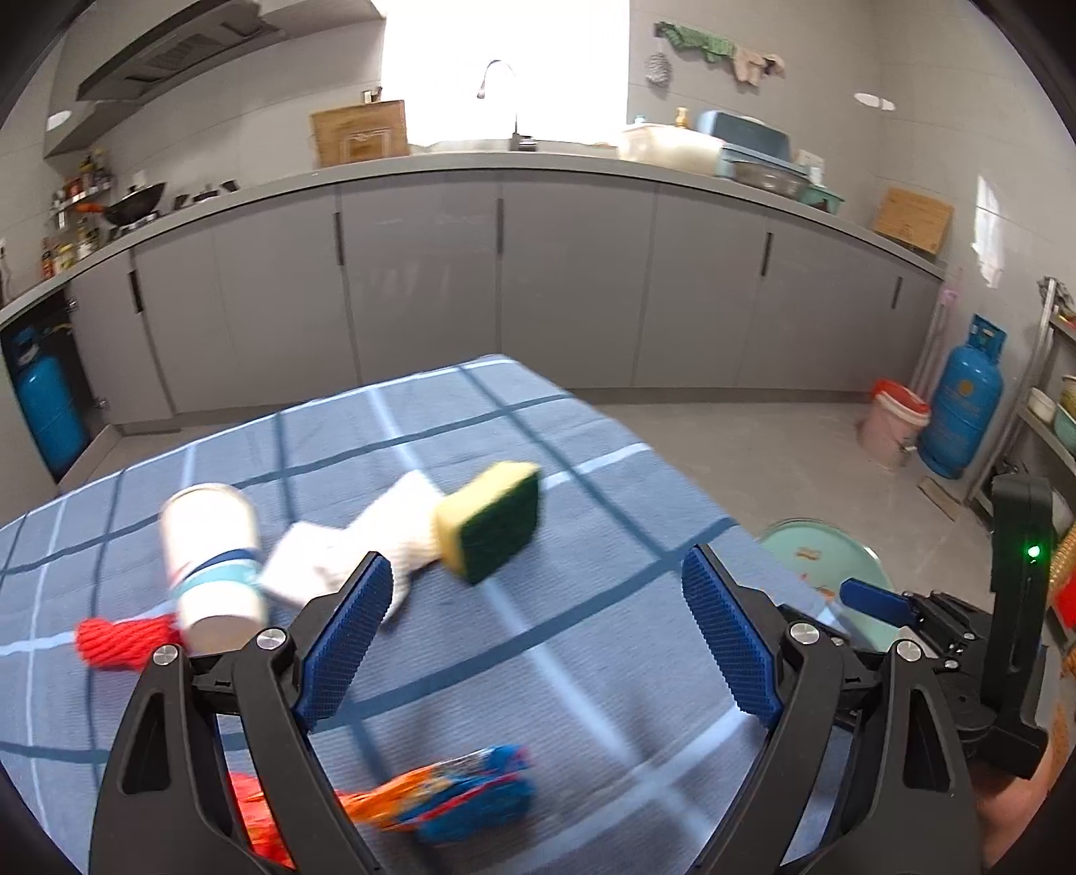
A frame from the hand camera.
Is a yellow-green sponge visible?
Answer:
yes
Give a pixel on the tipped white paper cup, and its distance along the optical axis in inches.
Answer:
(212, 563), 6.5 inches
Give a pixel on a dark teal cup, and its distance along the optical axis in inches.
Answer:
I can't see the dark teal cup here.
